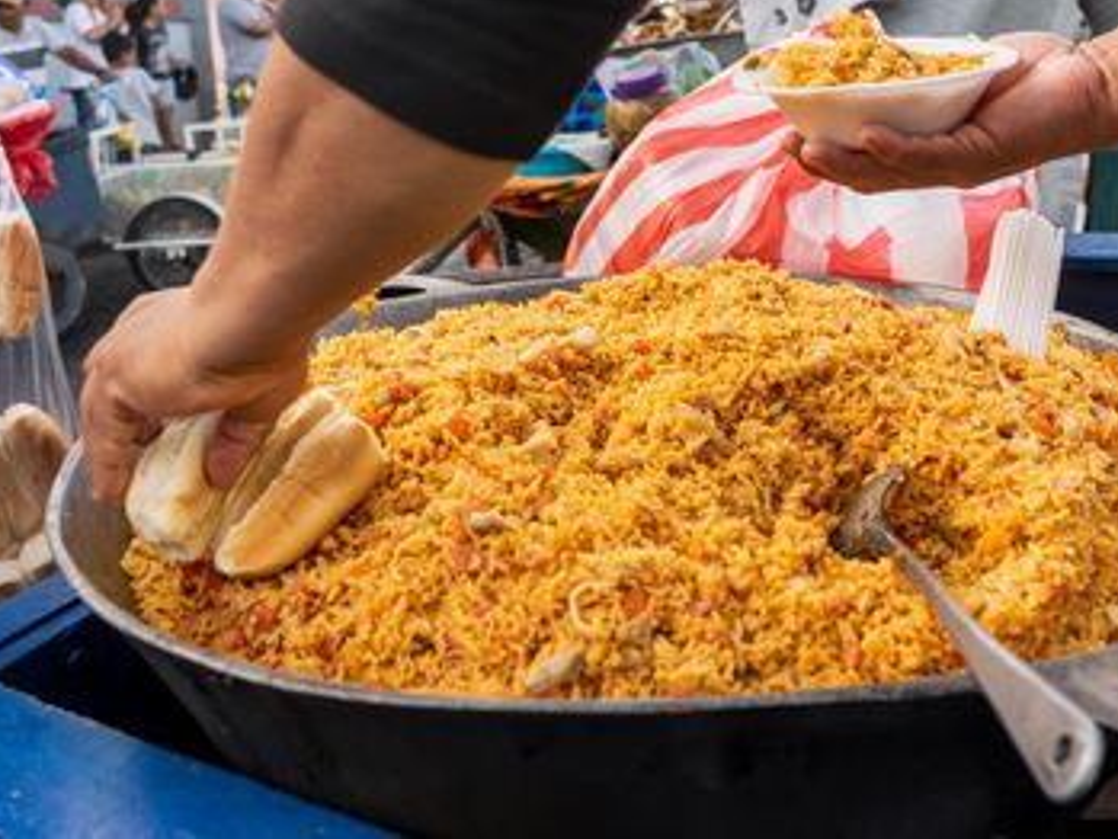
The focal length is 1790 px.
Q: Check the length of the bread roll located at (302, 497).
A: Maybe 11.4 centimetres.
Q: Where along the depth axis is the bread roll located at (302, 497), counting from the camera?
A: Around 101.5 centimetres.
